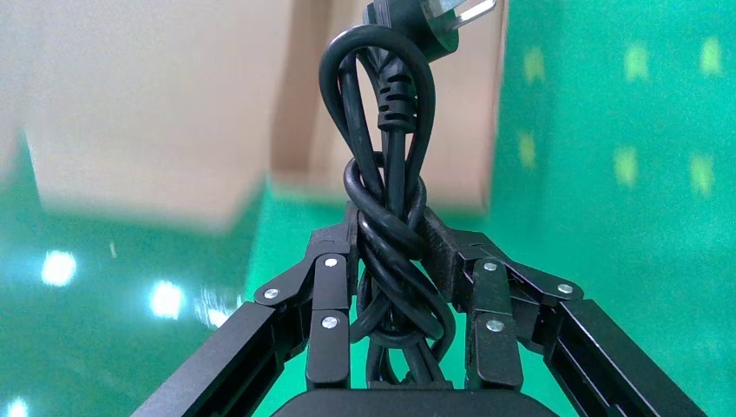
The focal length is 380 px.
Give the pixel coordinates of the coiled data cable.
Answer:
(387, 186)

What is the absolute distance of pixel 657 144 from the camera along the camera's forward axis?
0.26 metres

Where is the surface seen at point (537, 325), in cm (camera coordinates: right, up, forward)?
(5.0, -3.3, 11.2)

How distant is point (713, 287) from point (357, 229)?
24.3 cm

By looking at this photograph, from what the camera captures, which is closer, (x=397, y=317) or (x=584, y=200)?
(x=397, y=317)

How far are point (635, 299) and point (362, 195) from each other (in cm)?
22.1

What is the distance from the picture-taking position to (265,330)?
0.10m

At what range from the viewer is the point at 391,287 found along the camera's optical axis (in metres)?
0.13

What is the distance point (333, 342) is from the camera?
85mm

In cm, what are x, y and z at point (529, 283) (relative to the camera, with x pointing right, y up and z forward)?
(4.7, -2.1, 11.1)

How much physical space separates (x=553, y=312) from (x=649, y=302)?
19.5 centimetres

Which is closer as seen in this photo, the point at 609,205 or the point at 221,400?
the point at 221,400

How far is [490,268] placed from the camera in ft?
0.37

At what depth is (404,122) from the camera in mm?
129

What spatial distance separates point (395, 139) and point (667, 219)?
0.22 metres

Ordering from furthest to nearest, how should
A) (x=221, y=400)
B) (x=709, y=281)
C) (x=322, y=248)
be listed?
(x=709, y=281)
(x=322, y=248)
(x=221, y=400)

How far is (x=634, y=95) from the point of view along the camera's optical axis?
26.4 cm

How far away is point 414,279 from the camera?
0.434 feet
